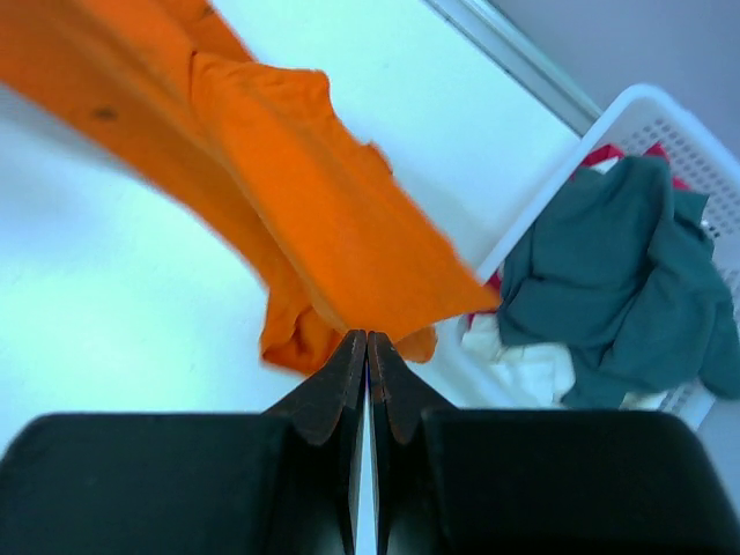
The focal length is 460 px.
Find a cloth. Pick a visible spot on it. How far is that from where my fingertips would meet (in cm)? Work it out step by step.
Where the fingertips would meet: pixel (366, 339), depth ~ 14.9 cm
Cloth: pixel (613, 278), depth ~ 40.9 cm
Forward = object depth - fingertip depth = 40.9 - 14.9 = 26.0 cm
Right of the fingertips ~ 22.3 cm
Down from the fingertips ~ -1.9 cm
Distance = sqrt(forward**2 + right**2 + down**2) = sqrt(26.0**2 + 22.3**2 + (-1.9)**2) = 34.3 cm
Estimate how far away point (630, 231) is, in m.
0.400
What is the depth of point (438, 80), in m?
0.520
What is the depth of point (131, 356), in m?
0.441
